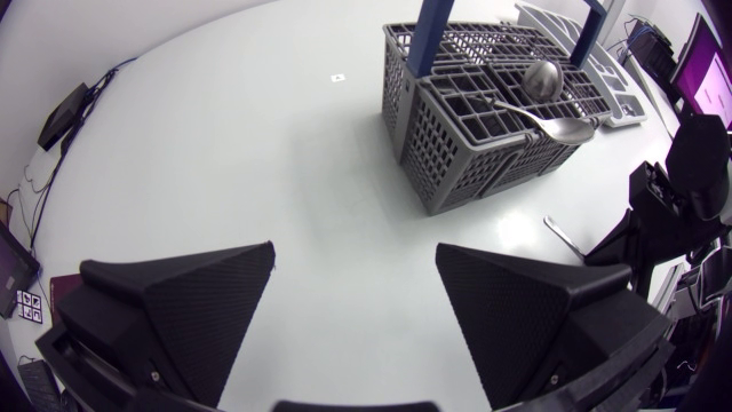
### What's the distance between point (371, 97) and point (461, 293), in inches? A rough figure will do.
Roughly 11 inches.

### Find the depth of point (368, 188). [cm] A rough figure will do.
Roughly 26 centimeters.

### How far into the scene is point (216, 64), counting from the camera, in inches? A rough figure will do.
Roughly 15 inches.

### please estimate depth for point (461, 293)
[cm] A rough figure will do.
Roughly 9 centimeters.

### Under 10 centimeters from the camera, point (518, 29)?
No.

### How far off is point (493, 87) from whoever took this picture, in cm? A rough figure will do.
Roughly 16 centimeters.

